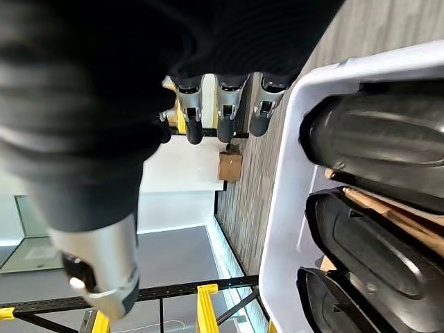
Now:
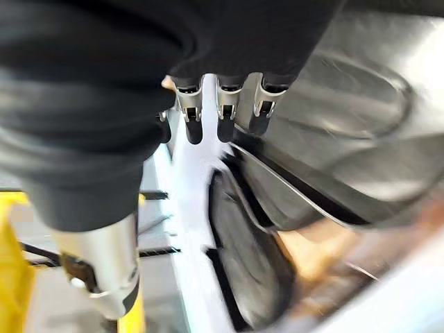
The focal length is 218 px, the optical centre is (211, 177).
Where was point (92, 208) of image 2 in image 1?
on the gripper
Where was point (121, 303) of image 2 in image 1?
on the gripper
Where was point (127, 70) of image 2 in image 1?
on the gripper
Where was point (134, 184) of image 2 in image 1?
on the gripper
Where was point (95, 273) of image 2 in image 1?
on the gripper
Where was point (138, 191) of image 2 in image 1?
on the gripper
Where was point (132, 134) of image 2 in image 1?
on the gripper
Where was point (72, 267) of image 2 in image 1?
on the gripper
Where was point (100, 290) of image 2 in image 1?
on the gripper
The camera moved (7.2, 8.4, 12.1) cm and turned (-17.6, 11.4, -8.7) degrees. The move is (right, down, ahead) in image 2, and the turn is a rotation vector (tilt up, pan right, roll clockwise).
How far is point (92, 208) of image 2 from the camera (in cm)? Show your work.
Same point in image 1: it moves with the camera, so can't triangulate
Estimated depth ≈ 6.0 cm
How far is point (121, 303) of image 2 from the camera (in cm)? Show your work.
Same point in image 1: it moves with the camera, so can't triangulate
Estimated depth ≈ 8.0 cm
